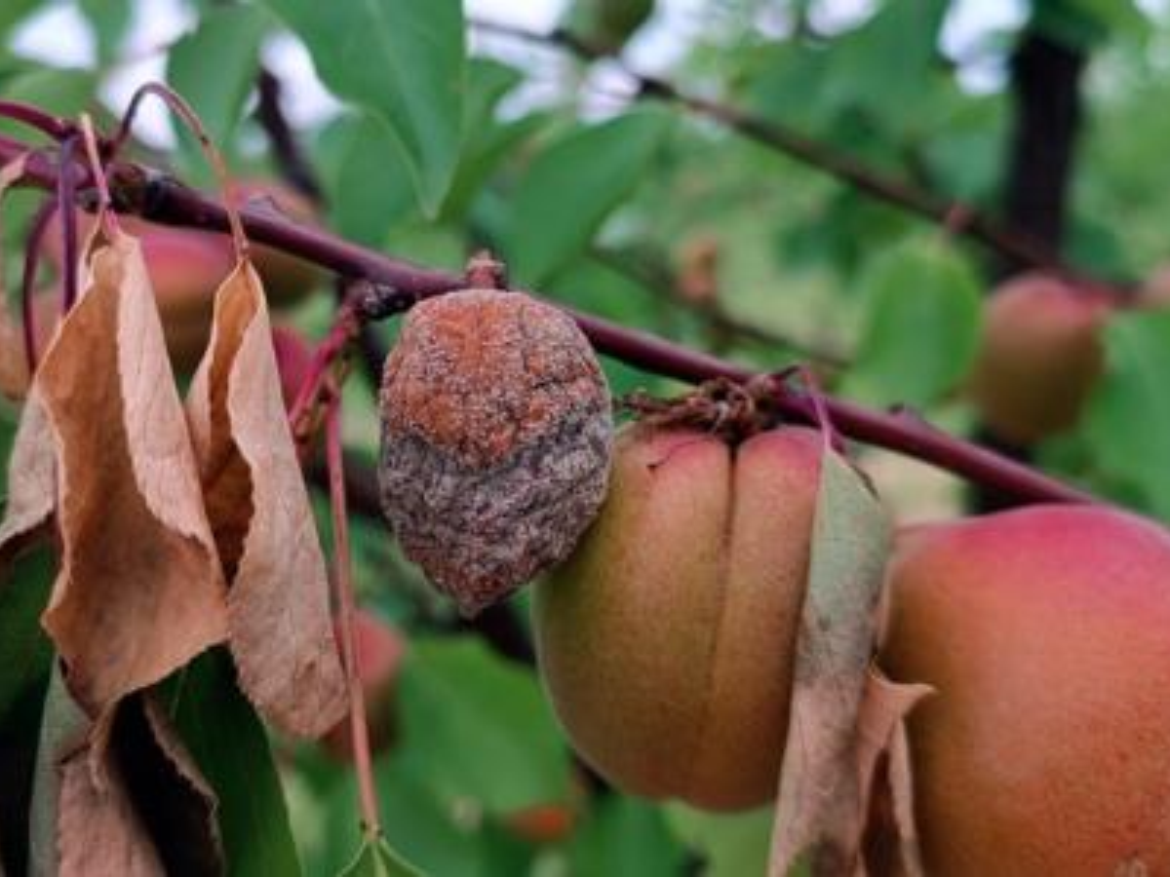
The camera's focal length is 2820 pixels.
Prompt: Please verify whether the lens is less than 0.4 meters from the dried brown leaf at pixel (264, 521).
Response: yes

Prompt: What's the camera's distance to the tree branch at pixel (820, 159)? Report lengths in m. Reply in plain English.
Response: Somewhere near 0.630 meters.

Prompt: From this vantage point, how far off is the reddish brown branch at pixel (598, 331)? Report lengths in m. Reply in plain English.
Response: Maybe 0.376 meters.

